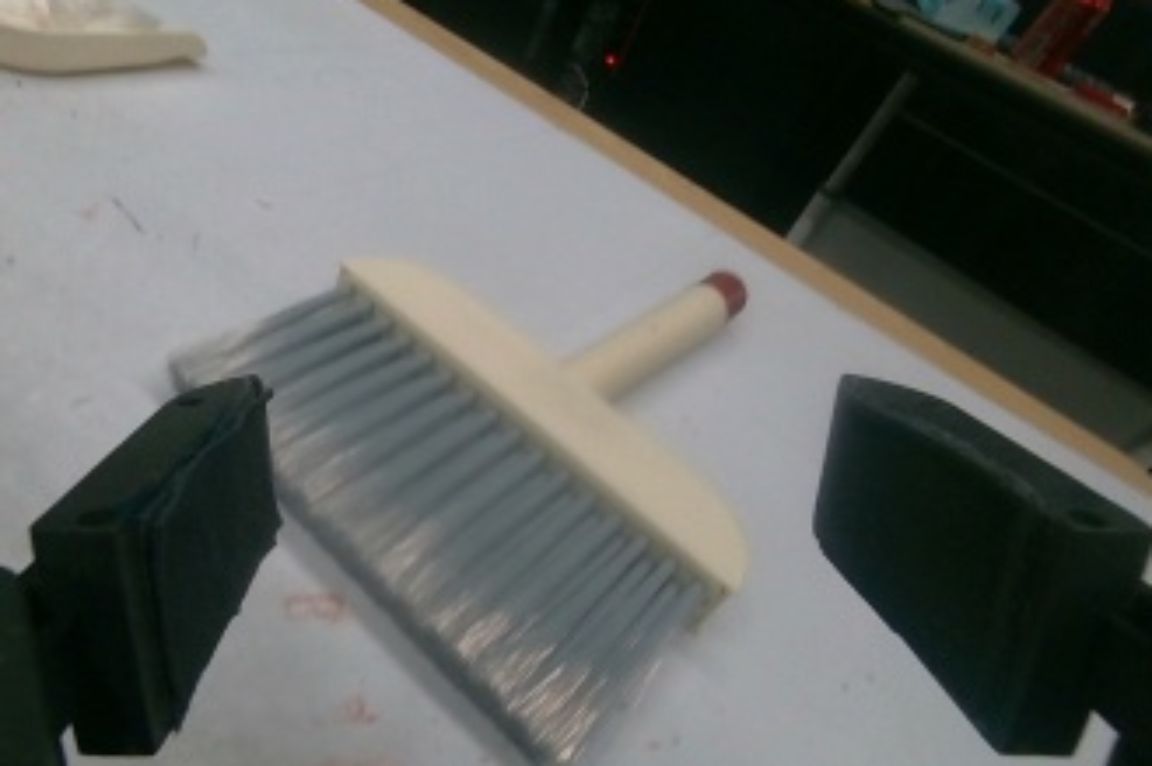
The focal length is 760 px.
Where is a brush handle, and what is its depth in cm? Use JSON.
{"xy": [684, 320], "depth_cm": 30.7}
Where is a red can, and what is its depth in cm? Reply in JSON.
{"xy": [1052, 40], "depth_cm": 101.6}
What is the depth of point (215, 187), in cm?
30.2
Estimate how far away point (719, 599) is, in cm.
20.9
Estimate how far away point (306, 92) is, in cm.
39.3
